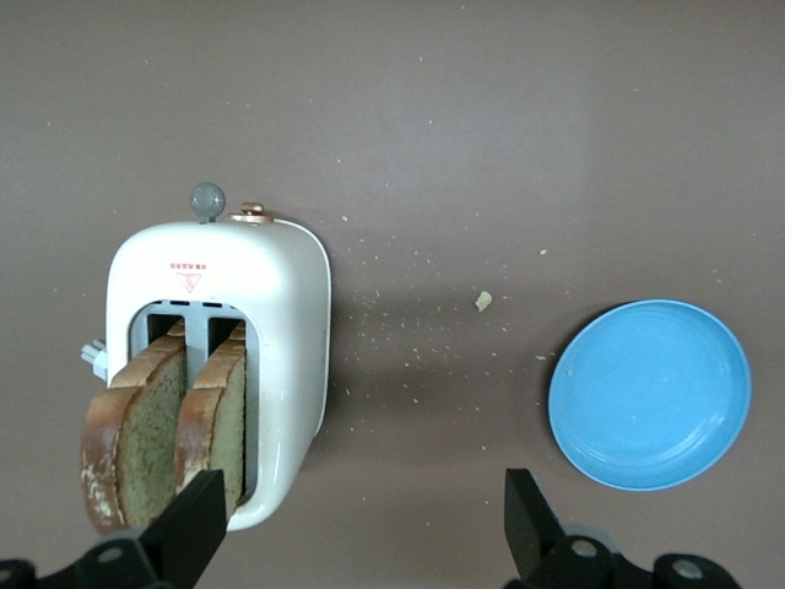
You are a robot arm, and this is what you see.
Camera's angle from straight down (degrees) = 9
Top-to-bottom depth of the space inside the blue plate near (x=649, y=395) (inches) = 0.7
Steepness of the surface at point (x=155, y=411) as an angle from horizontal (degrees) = 89
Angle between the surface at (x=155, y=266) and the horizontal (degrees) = 2
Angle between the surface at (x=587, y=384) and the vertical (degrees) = 88
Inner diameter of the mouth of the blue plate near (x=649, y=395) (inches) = 7.3
